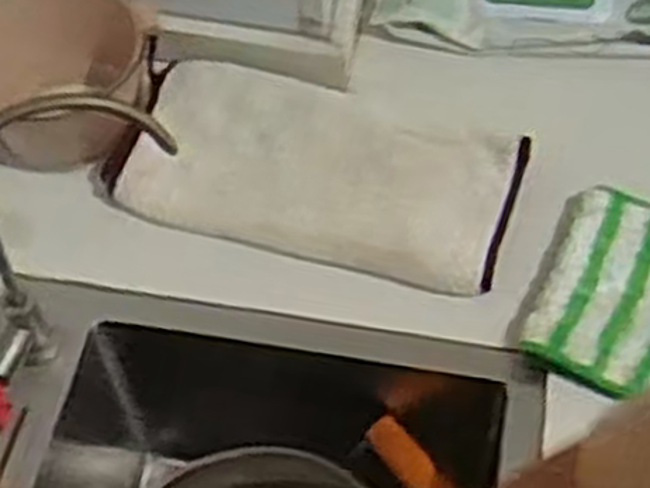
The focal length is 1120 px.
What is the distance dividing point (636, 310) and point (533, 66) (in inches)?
9.81

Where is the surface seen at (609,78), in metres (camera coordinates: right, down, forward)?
(0.241, -0.140, 0.960)

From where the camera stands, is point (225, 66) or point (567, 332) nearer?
point (567, 332)

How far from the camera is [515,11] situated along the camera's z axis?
3.129 feet

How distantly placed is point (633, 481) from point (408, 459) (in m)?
0.462

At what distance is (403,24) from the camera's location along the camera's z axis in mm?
952

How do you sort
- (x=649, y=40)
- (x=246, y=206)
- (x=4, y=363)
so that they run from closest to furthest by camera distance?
(x=4, y=363) → (x=246, y=206) → (x=649, y=40)

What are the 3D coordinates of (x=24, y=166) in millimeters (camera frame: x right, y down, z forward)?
(-239, -62, 888)

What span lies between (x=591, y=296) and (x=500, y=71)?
9.43 inches

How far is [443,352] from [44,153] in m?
0.349

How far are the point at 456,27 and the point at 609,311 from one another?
291mm

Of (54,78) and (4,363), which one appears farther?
(54,78)

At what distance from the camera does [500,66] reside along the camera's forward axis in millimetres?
942

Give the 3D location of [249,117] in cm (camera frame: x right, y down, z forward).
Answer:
(-5.9, -10.0, 88.5)

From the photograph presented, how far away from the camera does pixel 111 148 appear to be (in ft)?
2.885

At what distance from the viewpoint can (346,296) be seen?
822 mm

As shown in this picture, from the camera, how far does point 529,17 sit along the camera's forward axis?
0.952 metres

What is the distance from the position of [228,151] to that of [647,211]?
31.8cm

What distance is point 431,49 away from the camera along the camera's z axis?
94.8 centimetres

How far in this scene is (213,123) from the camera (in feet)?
2.899

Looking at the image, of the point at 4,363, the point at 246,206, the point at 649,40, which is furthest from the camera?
the point at 649,40

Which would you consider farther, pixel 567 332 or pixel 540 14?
pixel 540 14

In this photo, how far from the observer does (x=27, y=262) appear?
0.845 m
